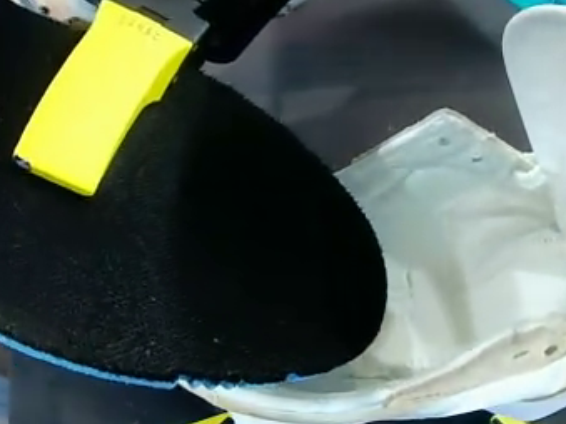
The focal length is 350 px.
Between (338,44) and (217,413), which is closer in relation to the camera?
(217,413)

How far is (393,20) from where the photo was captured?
37.5cm

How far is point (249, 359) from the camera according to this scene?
0.07 meters

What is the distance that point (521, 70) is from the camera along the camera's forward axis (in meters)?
0.07

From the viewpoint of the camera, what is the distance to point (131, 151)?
78 millimetres

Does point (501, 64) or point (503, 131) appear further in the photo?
point (501, 64)

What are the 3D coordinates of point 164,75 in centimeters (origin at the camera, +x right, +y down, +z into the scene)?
(-2.8, -3.2, 7.4)

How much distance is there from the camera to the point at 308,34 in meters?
0.39

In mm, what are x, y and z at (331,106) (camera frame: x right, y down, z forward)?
(38, -93, 294)

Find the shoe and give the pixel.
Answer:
[508,267]

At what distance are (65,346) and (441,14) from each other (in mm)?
490

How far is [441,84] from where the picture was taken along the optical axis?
28.6cm

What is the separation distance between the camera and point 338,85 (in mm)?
309

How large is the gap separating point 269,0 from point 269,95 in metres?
0.20

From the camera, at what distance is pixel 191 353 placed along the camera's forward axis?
6.3 centimetres

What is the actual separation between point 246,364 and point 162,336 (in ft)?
0.06

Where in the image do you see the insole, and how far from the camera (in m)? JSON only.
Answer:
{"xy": [139, 234], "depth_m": 0.071}

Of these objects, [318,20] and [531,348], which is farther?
[318,20]

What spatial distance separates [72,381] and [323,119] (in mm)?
286
